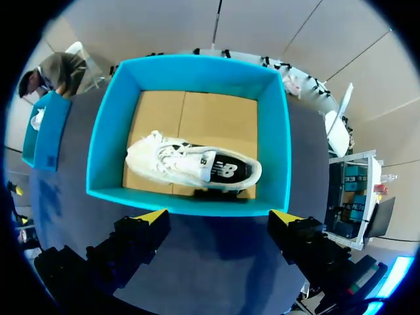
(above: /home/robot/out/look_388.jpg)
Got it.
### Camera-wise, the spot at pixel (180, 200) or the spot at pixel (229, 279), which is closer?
The spot at pixel (180, 200).

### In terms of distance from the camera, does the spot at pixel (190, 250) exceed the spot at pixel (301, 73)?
No.

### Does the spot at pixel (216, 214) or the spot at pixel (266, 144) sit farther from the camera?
The spot at pixel (266, 144).

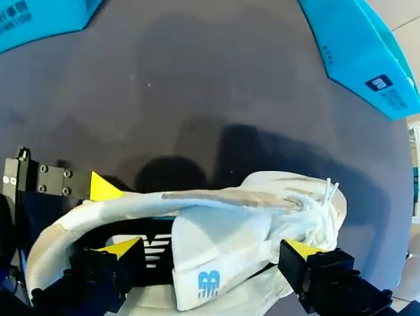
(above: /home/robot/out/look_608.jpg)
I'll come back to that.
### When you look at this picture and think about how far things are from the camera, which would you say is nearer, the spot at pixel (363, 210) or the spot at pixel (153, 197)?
The spot at pixel (153, 197).

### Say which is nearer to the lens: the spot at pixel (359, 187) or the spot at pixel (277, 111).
The spot at pixel (277, 111).

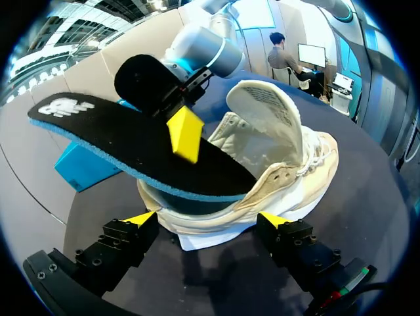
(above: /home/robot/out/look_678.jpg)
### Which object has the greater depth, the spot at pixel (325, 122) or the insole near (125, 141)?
The spot at pixel (325, 122).

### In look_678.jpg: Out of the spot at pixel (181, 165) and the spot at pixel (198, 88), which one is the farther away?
The spot at pixel (198, 88).

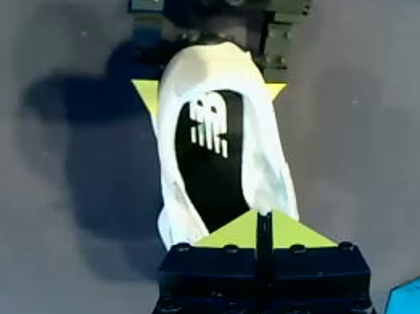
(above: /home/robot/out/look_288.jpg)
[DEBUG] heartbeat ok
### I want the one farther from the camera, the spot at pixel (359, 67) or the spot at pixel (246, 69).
The spot at pixel (359, 67).

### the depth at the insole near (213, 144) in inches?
About 11 inches.

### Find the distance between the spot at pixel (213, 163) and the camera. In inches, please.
About 11 inches.

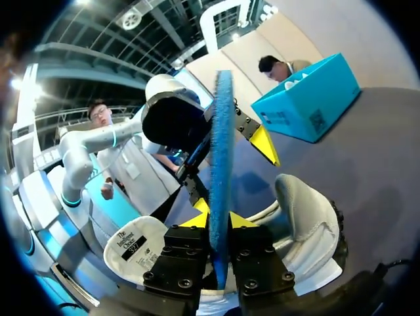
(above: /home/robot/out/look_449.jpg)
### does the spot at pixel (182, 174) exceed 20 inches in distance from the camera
No.

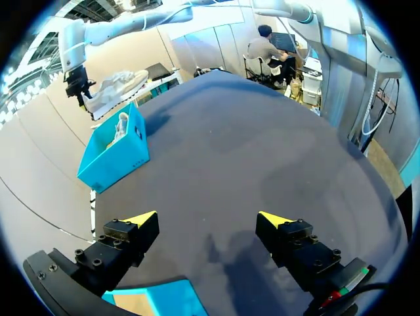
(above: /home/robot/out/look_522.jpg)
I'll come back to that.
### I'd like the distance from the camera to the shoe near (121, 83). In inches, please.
About 15 inches.

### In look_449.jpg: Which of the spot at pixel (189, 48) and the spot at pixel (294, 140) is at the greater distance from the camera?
The spot at pixel (189, 48).

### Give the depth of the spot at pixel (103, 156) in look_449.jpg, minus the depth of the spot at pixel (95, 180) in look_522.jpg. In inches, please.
11 inches.

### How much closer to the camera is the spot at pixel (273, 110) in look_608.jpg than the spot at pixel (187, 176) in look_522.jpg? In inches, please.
7 inches.

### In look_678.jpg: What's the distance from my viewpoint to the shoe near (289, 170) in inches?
About 4 inches.

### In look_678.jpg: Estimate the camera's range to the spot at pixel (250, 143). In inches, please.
About 6 inches.

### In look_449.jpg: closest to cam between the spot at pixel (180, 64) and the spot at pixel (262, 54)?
The spot at pixel (262, 54).

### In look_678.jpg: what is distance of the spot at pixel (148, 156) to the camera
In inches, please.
About 3 inches.

